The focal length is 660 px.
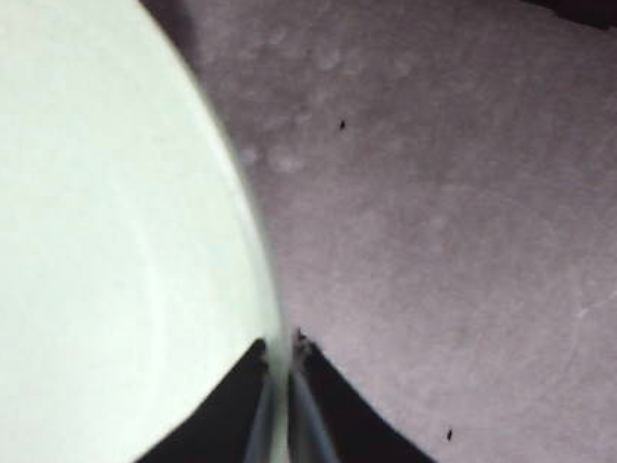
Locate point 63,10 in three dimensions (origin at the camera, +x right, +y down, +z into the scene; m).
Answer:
(-0.048, -0.043, 0.129)

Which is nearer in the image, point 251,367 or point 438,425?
point 251,367

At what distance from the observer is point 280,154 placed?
356mm

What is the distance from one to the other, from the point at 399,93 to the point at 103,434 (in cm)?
23.2

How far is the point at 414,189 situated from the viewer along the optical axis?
1.100 ft

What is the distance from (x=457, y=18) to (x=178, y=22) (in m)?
0.153

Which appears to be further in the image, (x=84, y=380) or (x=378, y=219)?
(x=378, y=219)

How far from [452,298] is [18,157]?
23.6 centimetres

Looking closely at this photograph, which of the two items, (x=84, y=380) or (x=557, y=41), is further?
(x=557, y=41)

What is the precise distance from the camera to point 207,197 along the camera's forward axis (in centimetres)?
13.2

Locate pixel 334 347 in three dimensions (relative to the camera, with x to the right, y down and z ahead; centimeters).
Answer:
(1.4, 6.2, 35.4)

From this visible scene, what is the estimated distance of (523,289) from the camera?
323mm

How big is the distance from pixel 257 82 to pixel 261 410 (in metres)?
0.279

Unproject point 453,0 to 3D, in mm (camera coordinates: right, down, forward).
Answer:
(70, -112, 323)

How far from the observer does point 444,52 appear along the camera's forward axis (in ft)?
1.070

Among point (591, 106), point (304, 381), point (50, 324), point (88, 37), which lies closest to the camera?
point (304, 381)

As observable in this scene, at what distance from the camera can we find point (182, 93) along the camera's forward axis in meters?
0.125

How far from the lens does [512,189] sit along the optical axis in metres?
0.321

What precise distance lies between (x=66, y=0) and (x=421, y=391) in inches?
10.65

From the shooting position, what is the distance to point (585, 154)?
0.311m

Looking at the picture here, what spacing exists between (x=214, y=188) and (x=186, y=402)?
5.2 cm

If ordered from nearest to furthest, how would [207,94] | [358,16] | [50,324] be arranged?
[50,324] < [358,16] < [207,94]

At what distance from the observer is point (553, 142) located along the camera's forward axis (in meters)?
0.314
